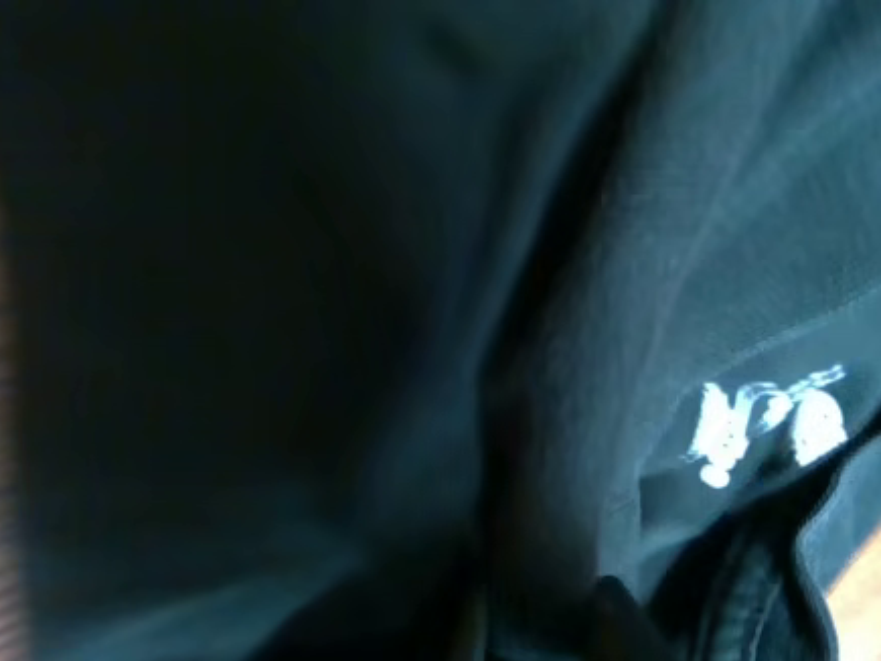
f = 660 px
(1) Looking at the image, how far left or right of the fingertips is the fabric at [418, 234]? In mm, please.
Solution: Left: 19 mm.
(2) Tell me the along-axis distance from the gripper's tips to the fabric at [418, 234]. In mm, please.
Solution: ~36 mm.
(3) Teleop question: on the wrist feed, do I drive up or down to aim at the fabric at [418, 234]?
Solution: Up.
